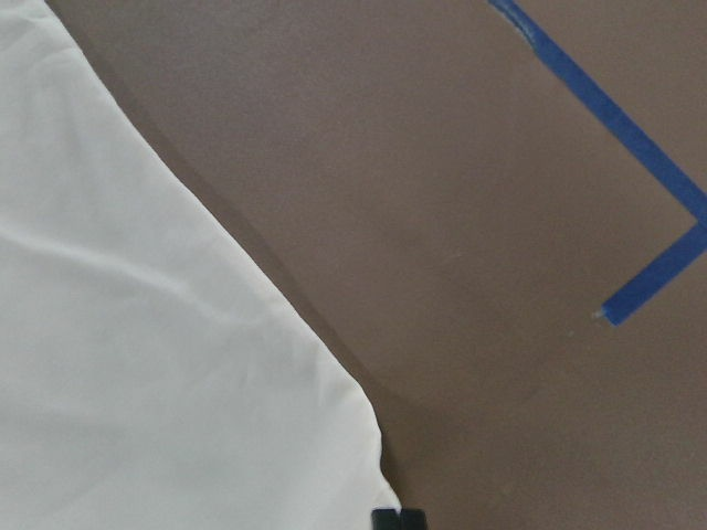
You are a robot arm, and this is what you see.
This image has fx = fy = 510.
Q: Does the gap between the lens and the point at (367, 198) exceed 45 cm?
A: Nope.
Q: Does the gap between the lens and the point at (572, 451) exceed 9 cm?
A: Yep.
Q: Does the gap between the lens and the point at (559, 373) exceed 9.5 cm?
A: Yep.
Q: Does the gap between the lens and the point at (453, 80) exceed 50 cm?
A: Nope.
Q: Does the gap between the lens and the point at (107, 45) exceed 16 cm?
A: Yep.
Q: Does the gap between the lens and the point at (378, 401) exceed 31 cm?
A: Nope.
